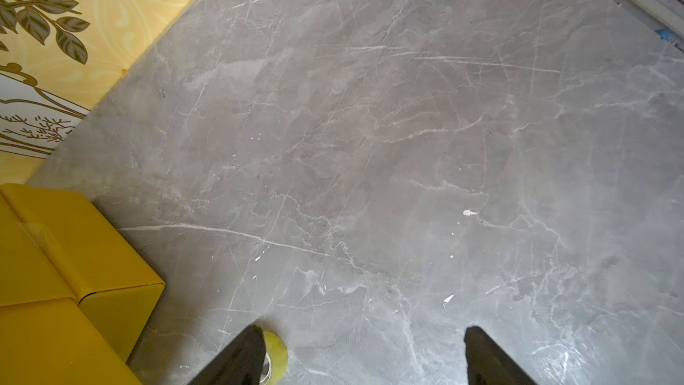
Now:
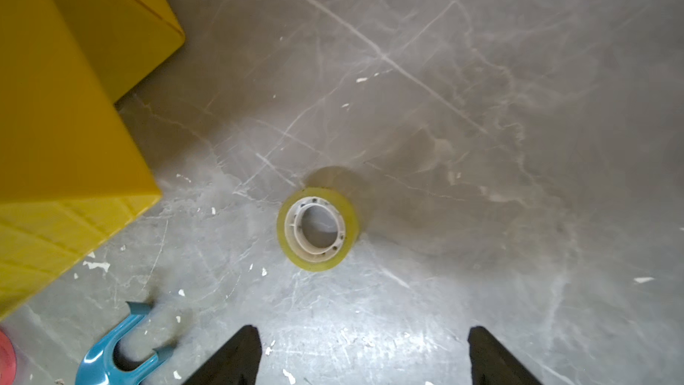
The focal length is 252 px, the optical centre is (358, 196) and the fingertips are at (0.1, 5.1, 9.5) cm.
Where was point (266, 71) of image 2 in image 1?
[210, 279]
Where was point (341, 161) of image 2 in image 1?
[263, 311]
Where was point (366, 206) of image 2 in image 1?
[285, 332]
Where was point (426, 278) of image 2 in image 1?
[334, 362]
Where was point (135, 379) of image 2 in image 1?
out of view
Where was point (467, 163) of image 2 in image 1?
[326, 278]
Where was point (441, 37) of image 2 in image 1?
[286, 216]
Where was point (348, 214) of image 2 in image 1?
[275, 342]
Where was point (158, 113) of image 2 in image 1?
[162, 332]
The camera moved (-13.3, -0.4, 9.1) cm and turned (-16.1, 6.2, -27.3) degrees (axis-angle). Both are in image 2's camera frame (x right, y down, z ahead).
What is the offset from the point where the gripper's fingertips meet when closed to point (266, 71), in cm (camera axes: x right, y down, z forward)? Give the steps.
Match in image 1: (210, 279)
Lens distortion: small
With the camera's turn undone = (210, 279) rotated by (16.1, -6.2, 27.3) degrees = (167, 124)
Shift in x = 167 - 266 = -99 px
Pixels from centre = 167 - 358 = -191 px
Depth = (focal length · move right - pixels from centre · move ahead) / shift = (252 · (-13.3) - (-191) · 9.1) / (-99) = (-3351.6 - (-1738.1)) / (-99) = -1613.5 / (-99) = 16.3 cm
Right of the camera ≈ -6.0 cm
Down from the camera ≈ -7.6 cm
From the fingertips = (right, down, depth) - fingertips = (-6.0, -7.6, 16.3) - (0.1, 5.1, 9.5) = (-6.1, -12.7, 6.8) cm
Between the fingers? no
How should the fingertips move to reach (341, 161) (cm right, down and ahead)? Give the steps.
Match in image 1: (263, 311)
Lens distortion: small
With the camera's turn undone = (263, 311) rotated by (16.1, -6.2, 27.3) degrees = (211, 179)
Shift in x = 211 - 341 = -130 px
Pixels from centre = 211 - 358 = -147 px
Depth = (focal length · move right - pixels from centre · move ahead) / shift = (252 · (-13.3) - (-147) · 9.1) / (-130) = (-3351.6 - (-1337.7)) / (-130) = -2013.9 / (-130) = 15.5 cm
Right of the camera ≈ -1.0 cm
Down from the camera ≈ -2.0 cm
From the fingertips = (right, down, depth) - fingertips = (-1.0, -2.0, 15.5) - (0.1, 5.1, 9.5) = (-1.1, -7.1, 6.0) cm
Between the fingers? no
